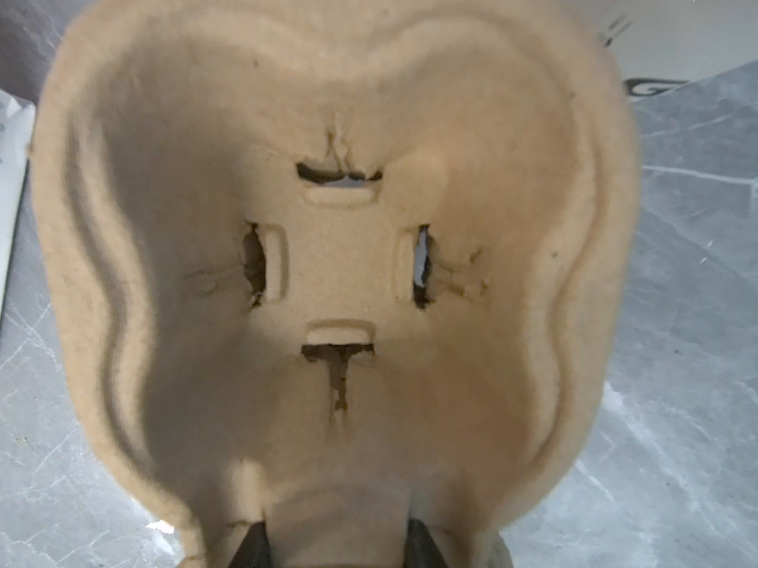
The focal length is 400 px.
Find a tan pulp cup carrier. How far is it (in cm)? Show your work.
Pixel: (241, 82)
Edges: (58, 323), (614, 321)
Size in pixels = √((614 − 58)² + (323 − 321)²) = 556 px
Physical size ≈ 10.2 cm
Distance from the camera = focal length × physical size / size in pixels = 400 × 10.2 / 556 = 7.3 cm
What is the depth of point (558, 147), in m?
0.070
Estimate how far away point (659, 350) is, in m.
0.175
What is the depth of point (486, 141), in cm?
8.3
